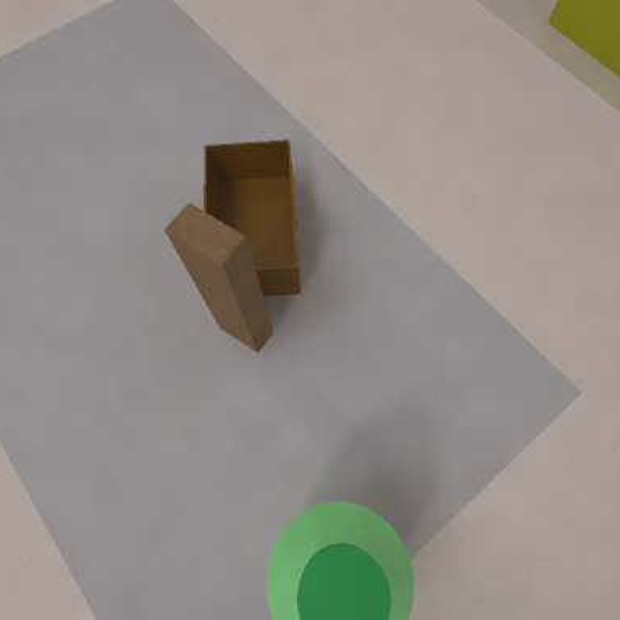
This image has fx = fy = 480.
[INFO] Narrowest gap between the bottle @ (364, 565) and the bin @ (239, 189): 5.4 inches
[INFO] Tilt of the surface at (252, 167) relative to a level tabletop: 90°
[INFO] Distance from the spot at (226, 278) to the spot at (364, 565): 5.0 inches
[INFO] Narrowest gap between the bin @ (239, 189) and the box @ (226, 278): 0.3 inches
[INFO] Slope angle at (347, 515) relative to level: 58°
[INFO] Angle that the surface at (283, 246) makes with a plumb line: 90°
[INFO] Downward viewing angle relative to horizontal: 68°
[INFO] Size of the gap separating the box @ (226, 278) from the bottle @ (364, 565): 4.0 inches
